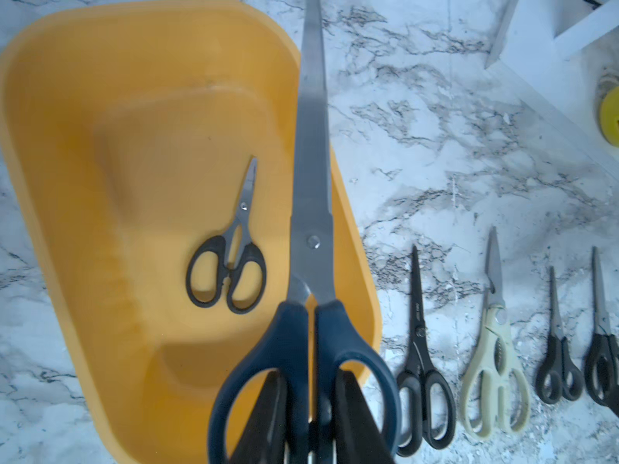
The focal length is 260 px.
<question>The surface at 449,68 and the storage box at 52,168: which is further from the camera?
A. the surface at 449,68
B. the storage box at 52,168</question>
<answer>A</answer>
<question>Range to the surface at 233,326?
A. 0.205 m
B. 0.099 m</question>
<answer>A</answer>
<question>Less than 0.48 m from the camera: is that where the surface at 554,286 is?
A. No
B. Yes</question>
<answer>B</answer>
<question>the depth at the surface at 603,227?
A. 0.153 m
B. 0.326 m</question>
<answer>B</answer>
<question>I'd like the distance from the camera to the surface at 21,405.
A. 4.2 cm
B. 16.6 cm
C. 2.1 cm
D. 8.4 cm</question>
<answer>B</answer>
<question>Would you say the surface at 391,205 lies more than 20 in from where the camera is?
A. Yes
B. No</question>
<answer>B</answer>
